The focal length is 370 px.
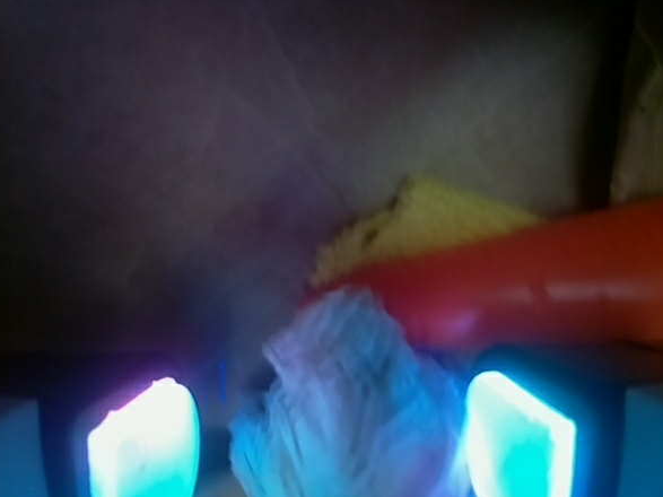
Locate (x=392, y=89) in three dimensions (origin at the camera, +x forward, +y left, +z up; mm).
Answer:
(70, -12, 30)

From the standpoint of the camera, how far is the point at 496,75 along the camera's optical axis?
71mm

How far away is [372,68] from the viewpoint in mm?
68

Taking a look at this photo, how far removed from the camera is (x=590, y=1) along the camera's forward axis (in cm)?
7.0

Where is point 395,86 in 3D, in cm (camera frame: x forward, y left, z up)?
(7.0, -1.2, 3.0)

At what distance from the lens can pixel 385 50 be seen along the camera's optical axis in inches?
2.64

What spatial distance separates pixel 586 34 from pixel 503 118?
0.082ft

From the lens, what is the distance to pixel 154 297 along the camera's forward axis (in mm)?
72

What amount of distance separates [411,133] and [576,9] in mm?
42

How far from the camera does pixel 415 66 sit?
6.9 cm

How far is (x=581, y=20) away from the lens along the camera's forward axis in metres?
0.070

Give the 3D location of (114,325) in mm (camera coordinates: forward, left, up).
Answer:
(71, 43, -15)

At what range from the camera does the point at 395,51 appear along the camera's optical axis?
67 millimetres

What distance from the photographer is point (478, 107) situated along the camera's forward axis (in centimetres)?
7.3
